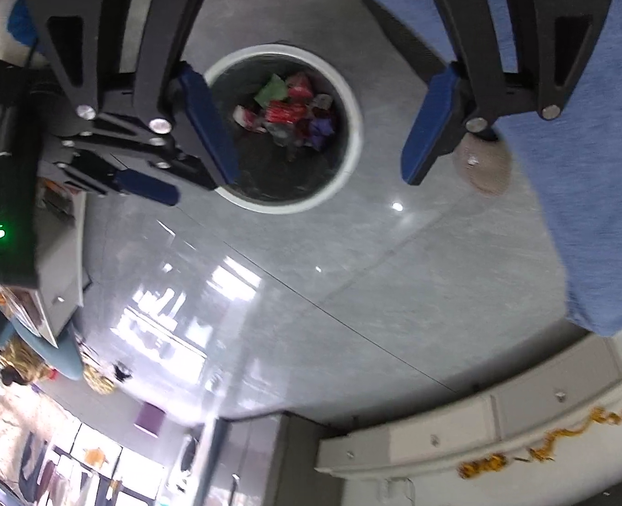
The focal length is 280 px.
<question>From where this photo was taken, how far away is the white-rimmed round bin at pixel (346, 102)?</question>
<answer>That's 30.5cm.</answer>
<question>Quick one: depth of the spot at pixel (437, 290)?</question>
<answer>It's about 80.6cm away.</answer>
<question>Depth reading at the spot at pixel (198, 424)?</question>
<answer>256.4cm, roughly.</answer>
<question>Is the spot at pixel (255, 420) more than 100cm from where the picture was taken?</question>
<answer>Yes</answer>
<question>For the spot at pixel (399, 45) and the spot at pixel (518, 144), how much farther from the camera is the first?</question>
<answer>That's about 15.4cm.</answer>
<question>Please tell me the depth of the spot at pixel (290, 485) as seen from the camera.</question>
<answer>Around 127.6cm.</answer>
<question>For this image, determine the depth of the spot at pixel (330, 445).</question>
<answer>The spot at pixel (330, 445) sits about 150.3cm away.</answer>
